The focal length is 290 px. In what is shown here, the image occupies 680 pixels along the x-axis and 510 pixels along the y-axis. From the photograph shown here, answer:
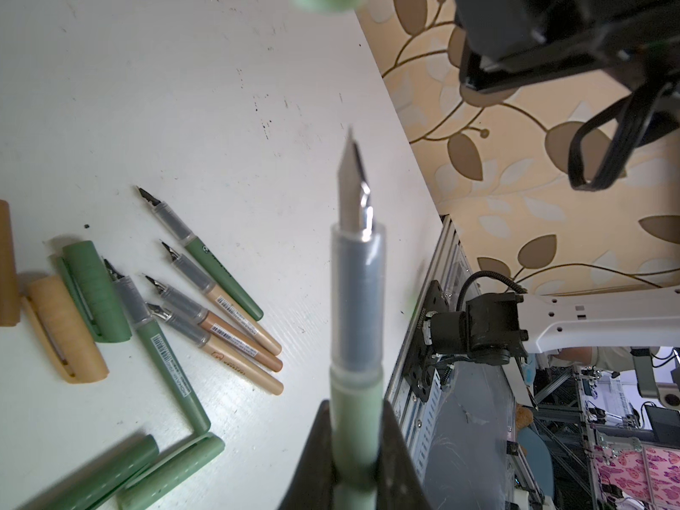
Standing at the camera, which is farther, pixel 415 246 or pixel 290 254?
pixel 415 246

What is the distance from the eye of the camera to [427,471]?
40.2cm

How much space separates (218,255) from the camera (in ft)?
0.775

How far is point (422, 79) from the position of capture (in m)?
0.557

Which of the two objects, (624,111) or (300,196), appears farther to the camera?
(300,196)

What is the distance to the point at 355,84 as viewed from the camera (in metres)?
0.447

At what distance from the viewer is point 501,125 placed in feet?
1.761

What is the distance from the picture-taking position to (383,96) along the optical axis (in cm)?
51.8

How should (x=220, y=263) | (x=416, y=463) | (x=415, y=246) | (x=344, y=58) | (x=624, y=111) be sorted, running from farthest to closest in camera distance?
(x=415, y=246)
(x=344, y=58)
(x=416, y=463)
(x=220, y=263)
(x=624, y=111)

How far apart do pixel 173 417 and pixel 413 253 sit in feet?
1.312

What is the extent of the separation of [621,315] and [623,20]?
36.3 cm

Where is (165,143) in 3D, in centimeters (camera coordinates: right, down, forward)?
(-13.0, -7.8, 22.1)

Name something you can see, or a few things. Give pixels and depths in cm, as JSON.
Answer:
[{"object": "loose caps", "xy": [96, 291], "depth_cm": 16.8}]

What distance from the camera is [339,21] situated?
446mm

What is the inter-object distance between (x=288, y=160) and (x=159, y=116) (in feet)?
0.397

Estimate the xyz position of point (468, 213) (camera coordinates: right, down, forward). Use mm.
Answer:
(308, -93, 661)

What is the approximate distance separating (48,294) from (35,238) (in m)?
0.032

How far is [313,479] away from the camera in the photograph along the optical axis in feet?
0.207
